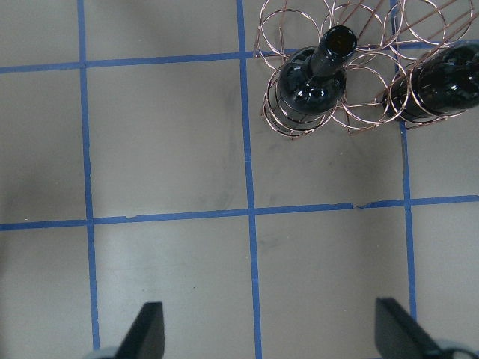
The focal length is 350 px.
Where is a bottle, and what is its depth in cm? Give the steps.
Location: (311, 81)
Opposite edges: (282, 67), (345, 84)
Apparent size = √((345 − 282)² + (84 − 67)²) = 65 px
True size ≈ 6.8 cm
Distance from the camera = focal length × true size ÷ apparent size = 350 × 6.8 ÷ 65 = 36.6 cm
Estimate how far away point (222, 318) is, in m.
0.52
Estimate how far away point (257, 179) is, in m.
0.52
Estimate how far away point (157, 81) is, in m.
0.52
